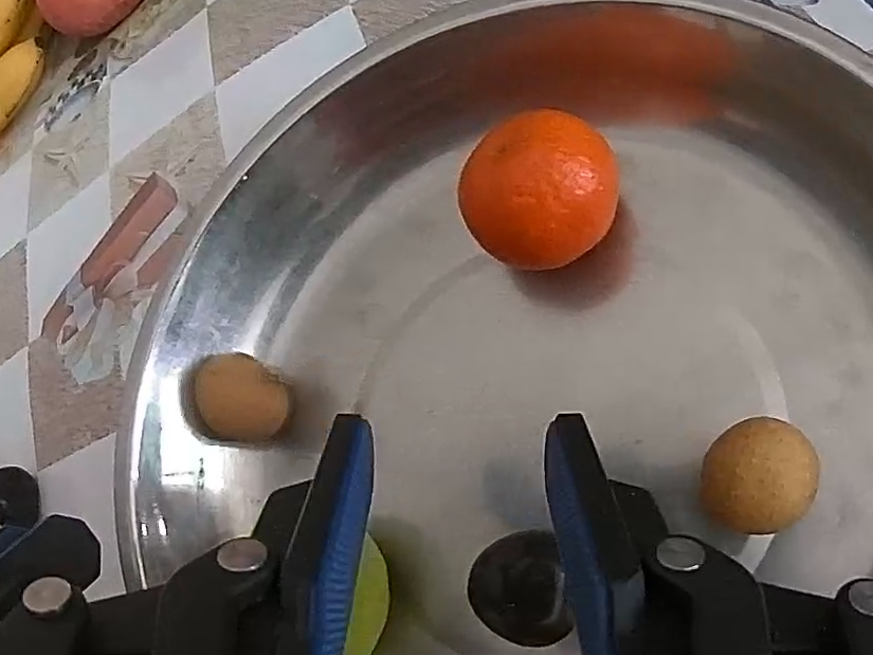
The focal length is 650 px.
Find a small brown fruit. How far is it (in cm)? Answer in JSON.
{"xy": [241, 401], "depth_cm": 17.4}
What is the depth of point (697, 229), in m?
0.161
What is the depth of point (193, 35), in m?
0.282
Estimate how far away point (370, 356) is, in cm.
18.5
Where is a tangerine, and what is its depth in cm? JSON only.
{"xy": [541, 182], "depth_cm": 14.6}
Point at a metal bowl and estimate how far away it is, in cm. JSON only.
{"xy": [812, 253], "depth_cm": 14.5}
